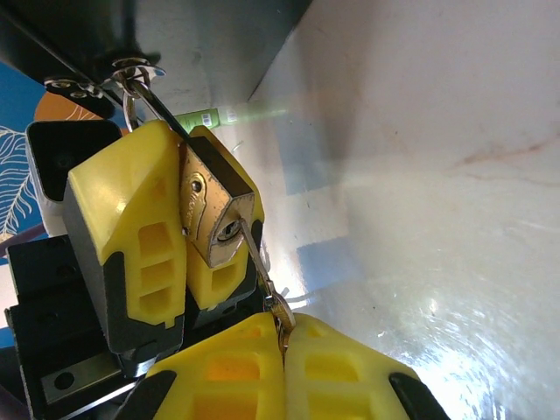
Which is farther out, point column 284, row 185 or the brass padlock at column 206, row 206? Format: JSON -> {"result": "point column 284, row 185"}
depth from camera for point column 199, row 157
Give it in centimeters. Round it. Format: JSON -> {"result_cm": 9}
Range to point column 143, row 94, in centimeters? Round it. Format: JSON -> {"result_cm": 11}
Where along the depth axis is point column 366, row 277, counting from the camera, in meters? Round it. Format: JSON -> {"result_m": 0.11}
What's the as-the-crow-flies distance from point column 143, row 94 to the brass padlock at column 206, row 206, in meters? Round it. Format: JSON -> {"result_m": 0.05}
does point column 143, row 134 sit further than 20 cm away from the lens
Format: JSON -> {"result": false}
